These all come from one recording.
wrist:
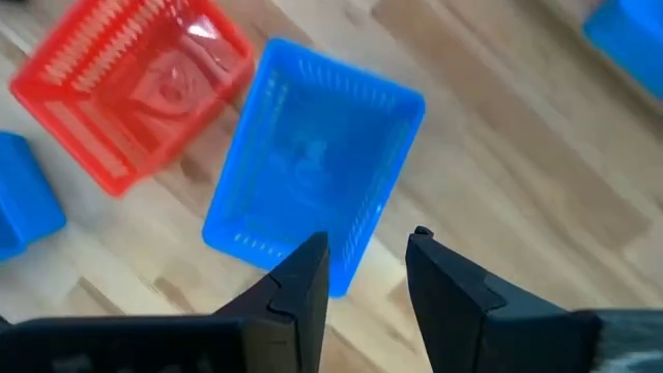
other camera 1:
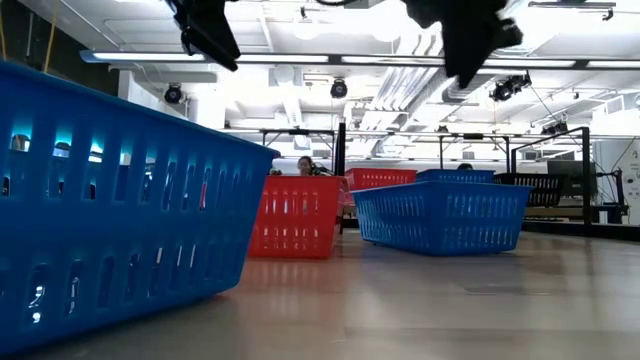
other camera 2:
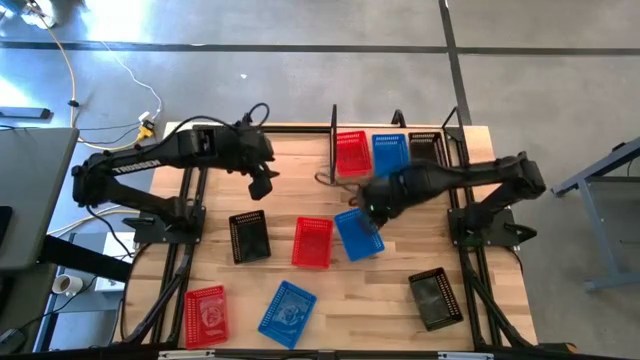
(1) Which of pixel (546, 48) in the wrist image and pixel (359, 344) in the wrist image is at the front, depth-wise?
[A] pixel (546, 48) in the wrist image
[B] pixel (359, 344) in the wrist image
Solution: A
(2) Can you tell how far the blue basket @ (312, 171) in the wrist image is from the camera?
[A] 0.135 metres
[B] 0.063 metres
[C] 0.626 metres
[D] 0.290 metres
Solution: D
